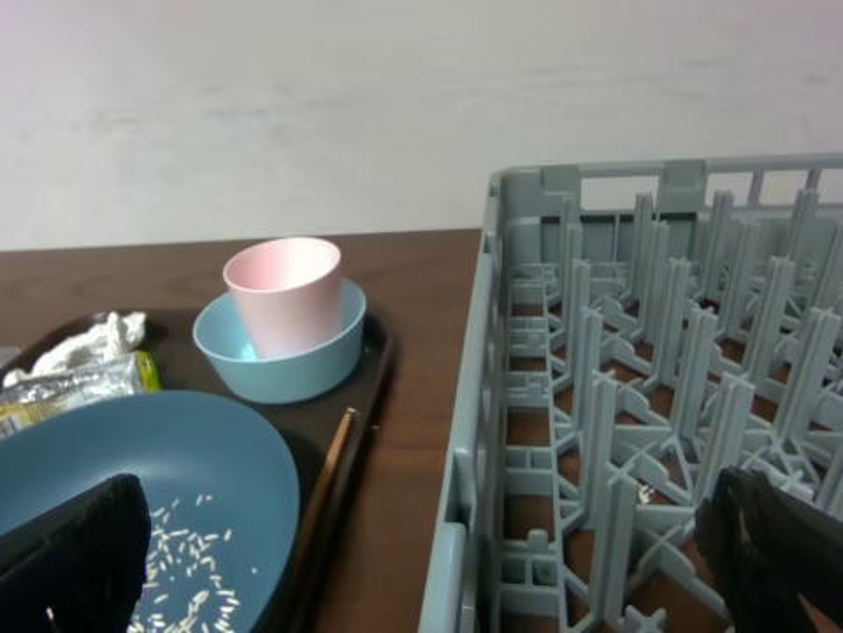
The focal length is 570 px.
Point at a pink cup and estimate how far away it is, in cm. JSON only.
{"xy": [271, 296], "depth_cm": 34.0}
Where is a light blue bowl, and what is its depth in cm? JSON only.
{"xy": [290, 378], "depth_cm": 36.1}
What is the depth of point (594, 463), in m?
0.26
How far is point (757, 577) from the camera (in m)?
0.08
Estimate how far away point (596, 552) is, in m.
0.22
